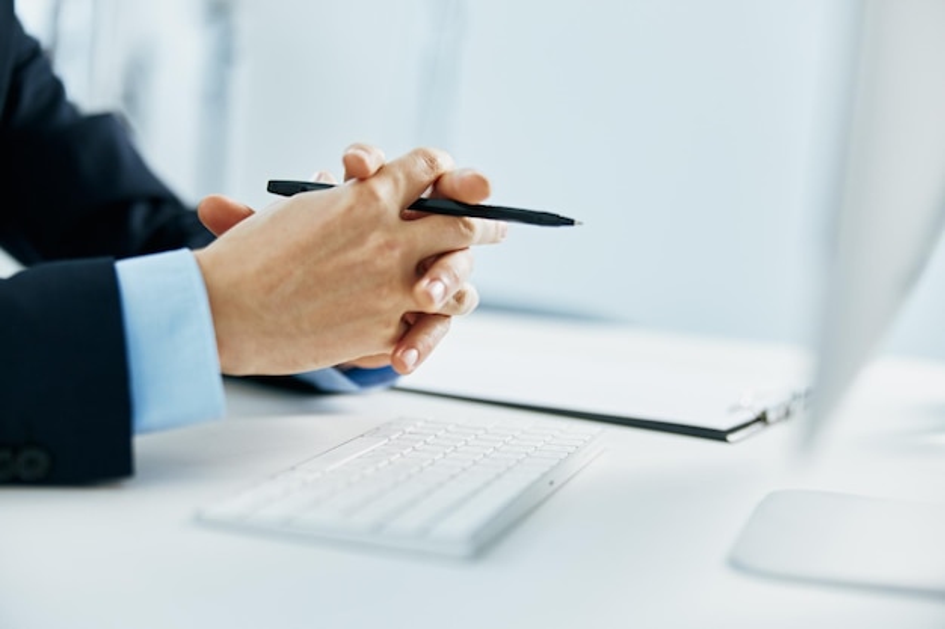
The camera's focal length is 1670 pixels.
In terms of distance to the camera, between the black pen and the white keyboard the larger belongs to the black pen.
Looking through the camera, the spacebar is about 0.769 m away.
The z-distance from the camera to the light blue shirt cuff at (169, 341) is 0.755 m.
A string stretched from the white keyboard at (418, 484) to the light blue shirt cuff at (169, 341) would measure 0.135 m.
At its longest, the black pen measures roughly 0.158 m.
